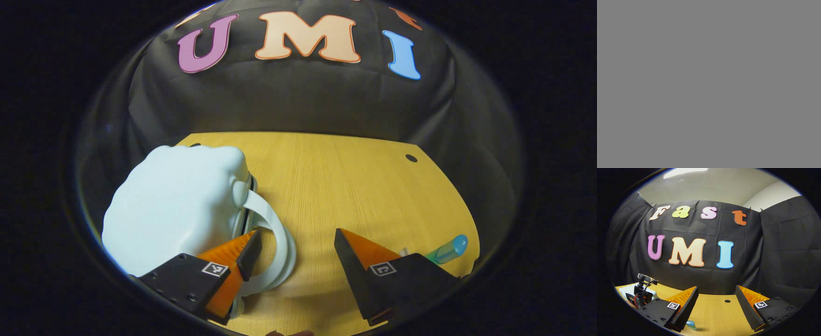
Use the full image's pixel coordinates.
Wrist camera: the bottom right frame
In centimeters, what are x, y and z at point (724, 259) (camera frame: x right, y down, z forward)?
(16.6, 8.4, 76.5)

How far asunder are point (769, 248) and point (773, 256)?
118 mm

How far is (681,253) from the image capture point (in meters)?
0.74

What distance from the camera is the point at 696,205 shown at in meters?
0.88

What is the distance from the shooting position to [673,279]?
2.310 feet

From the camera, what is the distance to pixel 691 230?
788 millimetres

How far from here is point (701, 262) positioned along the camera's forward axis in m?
0.75

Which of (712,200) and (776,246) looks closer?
(776,246)

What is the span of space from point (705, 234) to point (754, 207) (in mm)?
1800

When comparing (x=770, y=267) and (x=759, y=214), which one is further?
(x=759, y=214)

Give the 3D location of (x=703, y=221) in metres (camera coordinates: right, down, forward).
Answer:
(-0.073, -0.420, 0.829)

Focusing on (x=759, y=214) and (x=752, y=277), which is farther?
(x=759, y=214)

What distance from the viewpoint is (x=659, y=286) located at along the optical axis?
0.64 m

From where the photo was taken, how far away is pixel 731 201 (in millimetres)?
1988

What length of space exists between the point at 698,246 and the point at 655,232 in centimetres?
61.8

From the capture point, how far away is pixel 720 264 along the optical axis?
2.474ft

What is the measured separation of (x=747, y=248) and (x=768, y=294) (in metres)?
0.71
